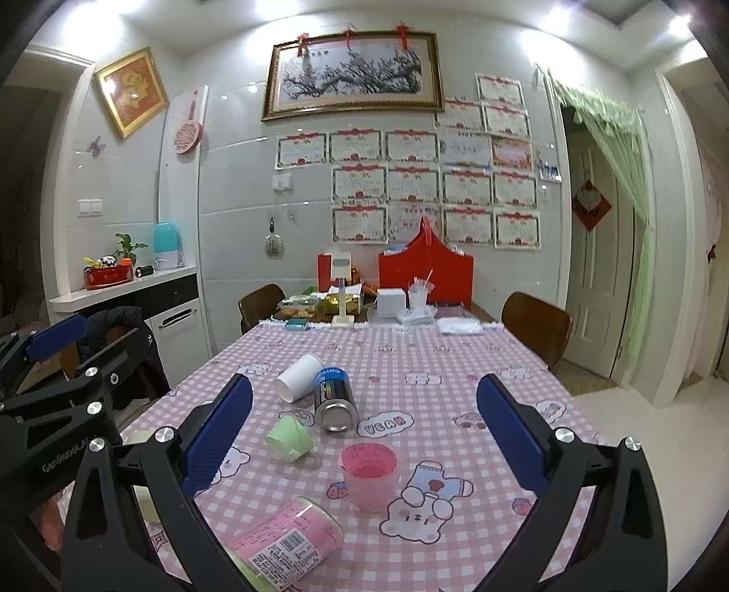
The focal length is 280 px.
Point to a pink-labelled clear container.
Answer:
(287, 542)

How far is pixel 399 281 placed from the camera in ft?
3.906

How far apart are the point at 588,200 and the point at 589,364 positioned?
53.54 inches

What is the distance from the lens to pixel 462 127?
1.191 metres

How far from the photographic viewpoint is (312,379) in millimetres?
499

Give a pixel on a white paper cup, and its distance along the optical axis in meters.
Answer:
[299,377], 0.487 meters

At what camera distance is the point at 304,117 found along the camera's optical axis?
49.59 inches

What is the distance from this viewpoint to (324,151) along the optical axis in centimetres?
129.5

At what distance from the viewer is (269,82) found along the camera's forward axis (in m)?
1.197

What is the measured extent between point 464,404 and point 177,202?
180.2cm

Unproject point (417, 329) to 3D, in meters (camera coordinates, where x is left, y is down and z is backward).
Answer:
(-0.170, 0.101, -0.867)

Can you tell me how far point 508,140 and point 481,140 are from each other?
163 mm

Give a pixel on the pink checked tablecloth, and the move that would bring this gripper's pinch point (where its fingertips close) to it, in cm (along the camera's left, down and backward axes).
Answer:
(456, 364), offset (-21.8, 12.1, -49.6)

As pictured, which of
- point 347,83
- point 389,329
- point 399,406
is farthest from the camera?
point 347,83

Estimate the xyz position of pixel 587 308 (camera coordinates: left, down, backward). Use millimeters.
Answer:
(-1866, 90, -1791)

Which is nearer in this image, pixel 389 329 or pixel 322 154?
pixel 389 329

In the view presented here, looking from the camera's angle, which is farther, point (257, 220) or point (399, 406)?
point (257, 220)

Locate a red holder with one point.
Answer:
[423,272]

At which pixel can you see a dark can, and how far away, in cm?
(335,398), 39.6 cm

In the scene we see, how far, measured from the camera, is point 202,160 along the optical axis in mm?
1354

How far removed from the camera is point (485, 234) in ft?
4.282

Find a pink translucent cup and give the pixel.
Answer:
(369, 476)

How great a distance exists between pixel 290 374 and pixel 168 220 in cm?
156.6
